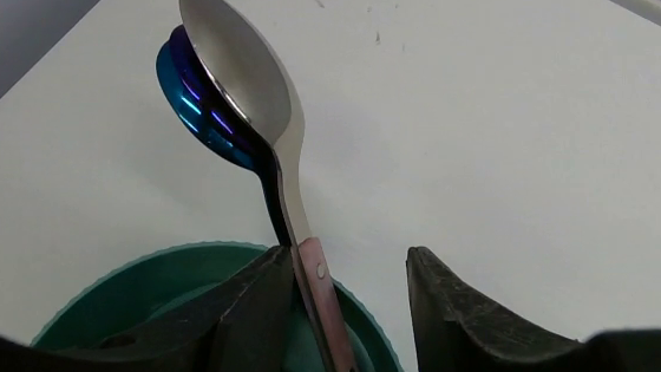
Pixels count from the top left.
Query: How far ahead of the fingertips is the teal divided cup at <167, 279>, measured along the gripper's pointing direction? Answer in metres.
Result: 0.012 m
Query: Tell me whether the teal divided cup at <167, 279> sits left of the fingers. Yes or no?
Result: yes
